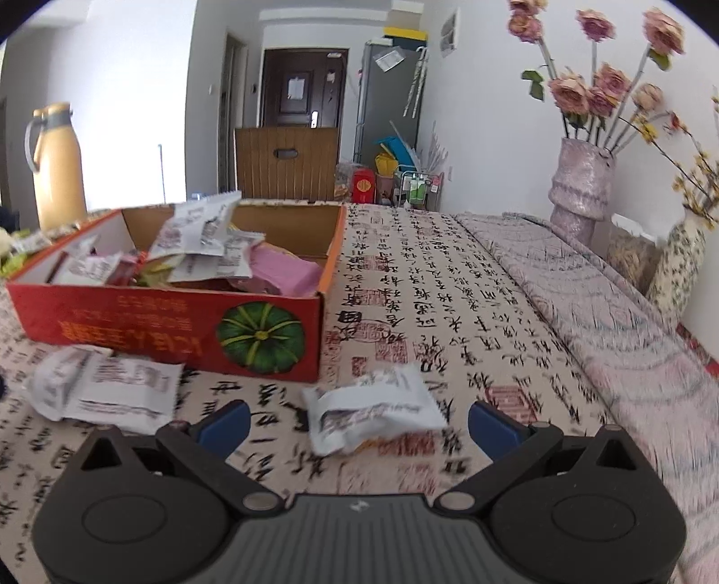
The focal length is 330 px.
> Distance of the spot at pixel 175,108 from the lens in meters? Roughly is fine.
2.0
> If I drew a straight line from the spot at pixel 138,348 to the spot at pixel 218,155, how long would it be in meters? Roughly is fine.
3.5
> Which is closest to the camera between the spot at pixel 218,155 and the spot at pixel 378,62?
spot at pixel 378,62
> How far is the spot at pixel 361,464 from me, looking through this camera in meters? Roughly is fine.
0.2
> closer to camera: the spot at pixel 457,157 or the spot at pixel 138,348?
spot at pixel 138,348
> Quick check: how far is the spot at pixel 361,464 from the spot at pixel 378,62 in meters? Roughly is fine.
3.2
